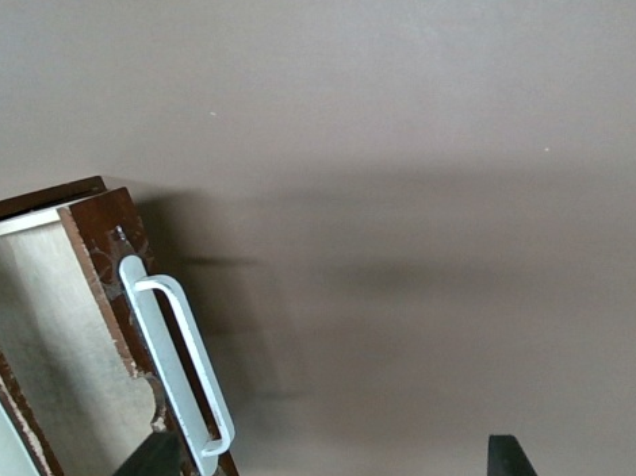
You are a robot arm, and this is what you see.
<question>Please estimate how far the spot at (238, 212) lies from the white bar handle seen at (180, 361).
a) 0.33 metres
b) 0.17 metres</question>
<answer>b) 0.17 metres</answer>
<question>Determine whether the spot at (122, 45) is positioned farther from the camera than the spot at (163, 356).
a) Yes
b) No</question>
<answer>a) Yes</answer>
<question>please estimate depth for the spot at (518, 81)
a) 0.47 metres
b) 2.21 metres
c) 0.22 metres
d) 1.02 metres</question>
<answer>a) 0.47 metres</answer>
